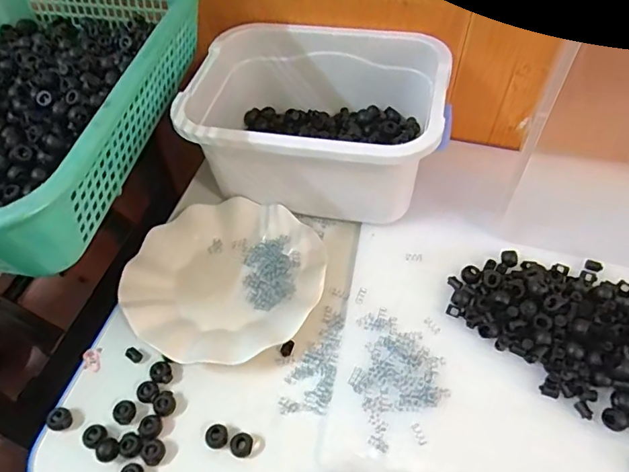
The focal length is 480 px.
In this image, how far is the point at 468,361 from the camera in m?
0.41

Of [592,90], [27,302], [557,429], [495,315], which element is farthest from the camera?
[27,302]

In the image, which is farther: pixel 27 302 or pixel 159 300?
pixel 27 302

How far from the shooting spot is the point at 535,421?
1.267 feet

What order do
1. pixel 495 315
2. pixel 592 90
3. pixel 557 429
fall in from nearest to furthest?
pixel 557 429 → pixel 495 315 → pixel 592 90

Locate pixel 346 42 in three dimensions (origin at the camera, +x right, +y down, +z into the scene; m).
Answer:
(0.035, -0.211, 0.527)

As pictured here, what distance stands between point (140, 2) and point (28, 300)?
0.97 meters

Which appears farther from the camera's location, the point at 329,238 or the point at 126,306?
the point at 329,238

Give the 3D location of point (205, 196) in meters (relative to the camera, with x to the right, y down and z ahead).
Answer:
(-0.130, -0.047, 0.576)

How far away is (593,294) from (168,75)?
17.29 inches

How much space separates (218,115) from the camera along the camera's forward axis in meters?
0.55

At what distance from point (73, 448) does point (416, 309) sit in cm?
30.8

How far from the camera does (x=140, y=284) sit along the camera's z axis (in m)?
0.46

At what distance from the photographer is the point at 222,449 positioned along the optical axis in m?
0.38

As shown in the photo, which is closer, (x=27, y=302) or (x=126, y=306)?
(x=126, y=306)

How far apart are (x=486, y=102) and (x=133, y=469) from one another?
50.5 centimetres

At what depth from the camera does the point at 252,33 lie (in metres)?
0.53

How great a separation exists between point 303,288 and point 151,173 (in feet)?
1.19

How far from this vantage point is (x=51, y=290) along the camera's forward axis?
4.103ft

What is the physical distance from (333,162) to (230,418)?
23.4 cm

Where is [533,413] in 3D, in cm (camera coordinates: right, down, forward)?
(17.6, 14.3, 38.9)

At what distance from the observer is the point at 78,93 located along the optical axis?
0.44m

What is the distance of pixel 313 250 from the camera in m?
0.47
